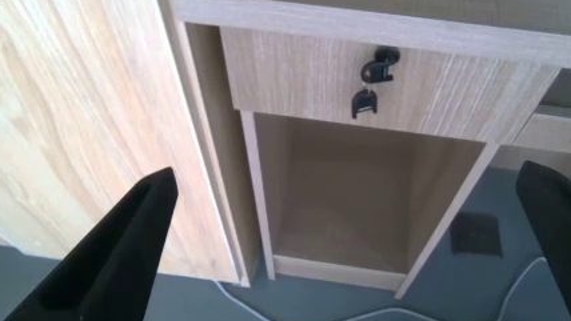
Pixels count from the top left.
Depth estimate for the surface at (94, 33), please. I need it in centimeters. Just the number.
38.3
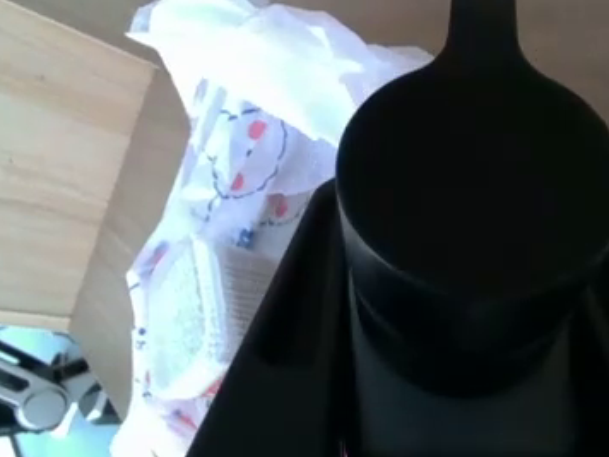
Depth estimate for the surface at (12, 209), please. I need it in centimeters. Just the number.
66.2
